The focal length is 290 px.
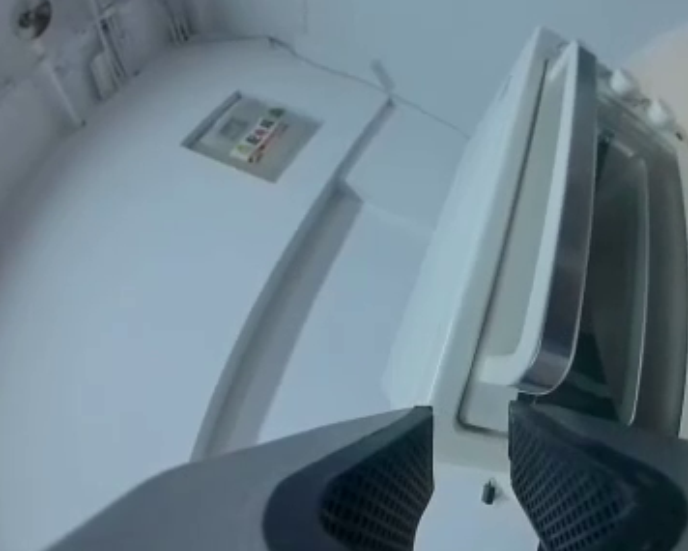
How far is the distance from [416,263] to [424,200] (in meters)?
0.320

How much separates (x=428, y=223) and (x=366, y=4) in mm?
1189

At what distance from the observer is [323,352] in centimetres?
118.5

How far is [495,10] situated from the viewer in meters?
0.904

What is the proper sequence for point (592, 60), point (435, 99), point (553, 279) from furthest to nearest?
1. point (435, 99)
2. point (592, 60)
3. point (553, 279)

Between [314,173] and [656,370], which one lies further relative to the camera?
[314,173]

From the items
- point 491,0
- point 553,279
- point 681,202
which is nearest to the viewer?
point 553,279

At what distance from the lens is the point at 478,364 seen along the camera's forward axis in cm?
13.8

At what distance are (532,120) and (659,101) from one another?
0.733 ft

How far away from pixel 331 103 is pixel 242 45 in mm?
866

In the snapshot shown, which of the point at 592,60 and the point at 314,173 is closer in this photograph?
the point at 592,60

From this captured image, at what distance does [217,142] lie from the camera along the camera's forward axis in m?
1.406

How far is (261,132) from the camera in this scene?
1.430m

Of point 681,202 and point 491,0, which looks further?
point 491,0

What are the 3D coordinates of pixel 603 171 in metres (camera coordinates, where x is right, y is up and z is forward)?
(0.313, 0.135, 0.252)

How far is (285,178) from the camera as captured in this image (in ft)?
4.330

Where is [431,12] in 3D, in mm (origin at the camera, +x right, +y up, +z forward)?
(305, 1262, 1068)

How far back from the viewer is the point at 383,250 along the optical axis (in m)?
1.345

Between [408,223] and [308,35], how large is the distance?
4.219ft

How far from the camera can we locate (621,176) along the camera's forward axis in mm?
234

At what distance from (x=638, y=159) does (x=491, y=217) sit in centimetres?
26.9

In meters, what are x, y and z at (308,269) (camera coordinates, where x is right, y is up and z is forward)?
(-0.152, 0.024, 1.305)

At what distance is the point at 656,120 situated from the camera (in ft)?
0.576
